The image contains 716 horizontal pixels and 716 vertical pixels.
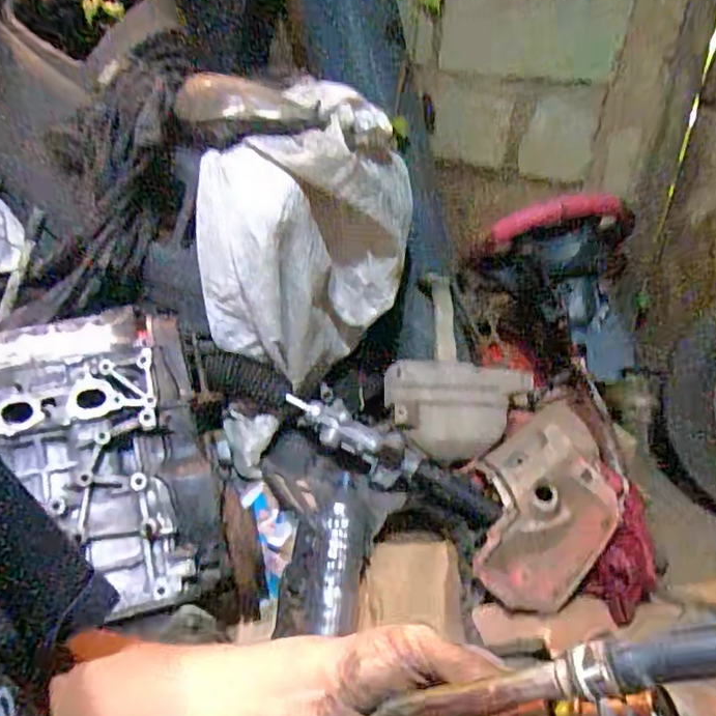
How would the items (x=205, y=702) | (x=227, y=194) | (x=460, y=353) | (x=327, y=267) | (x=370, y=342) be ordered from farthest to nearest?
(x=460, y=353)
(x=370, y=342)
(x=327, y=267)
(x=227, y=194)
(x=205, y=702)

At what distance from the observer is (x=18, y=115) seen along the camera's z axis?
1.261 m

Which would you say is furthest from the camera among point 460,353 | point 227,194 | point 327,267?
point 460,353

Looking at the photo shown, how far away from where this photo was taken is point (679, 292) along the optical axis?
1144mm

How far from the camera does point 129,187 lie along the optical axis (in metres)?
1.206

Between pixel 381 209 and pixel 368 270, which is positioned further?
pixel 368 270

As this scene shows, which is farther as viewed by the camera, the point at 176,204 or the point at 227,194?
the point at 176,204

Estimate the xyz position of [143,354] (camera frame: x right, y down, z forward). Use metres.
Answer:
(-0.318, -0.005, 0.909)

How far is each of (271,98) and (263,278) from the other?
11.07 inches

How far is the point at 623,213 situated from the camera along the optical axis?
1.076 m

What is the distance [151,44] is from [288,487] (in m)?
0.858

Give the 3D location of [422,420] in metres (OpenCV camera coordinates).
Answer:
(0.131, 0.127, 1.249)

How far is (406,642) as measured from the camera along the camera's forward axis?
30.5 centimetres

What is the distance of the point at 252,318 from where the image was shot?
3.561 feet

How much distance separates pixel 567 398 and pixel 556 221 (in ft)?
1.281

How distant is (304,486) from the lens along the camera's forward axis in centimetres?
119.8

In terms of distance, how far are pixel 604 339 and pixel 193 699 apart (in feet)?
3.575

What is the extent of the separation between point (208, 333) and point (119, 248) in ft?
0.890

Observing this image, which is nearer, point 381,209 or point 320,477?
point 381,209

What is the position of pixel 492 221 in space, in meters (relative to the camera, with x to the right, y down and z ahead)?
(0.251, -0.255, 1.150)

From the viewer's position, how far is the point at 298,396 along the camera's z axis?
1.158 metres

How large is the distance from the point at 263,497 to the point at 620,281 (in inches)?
31.35

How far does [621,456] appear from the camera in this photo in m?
1.271
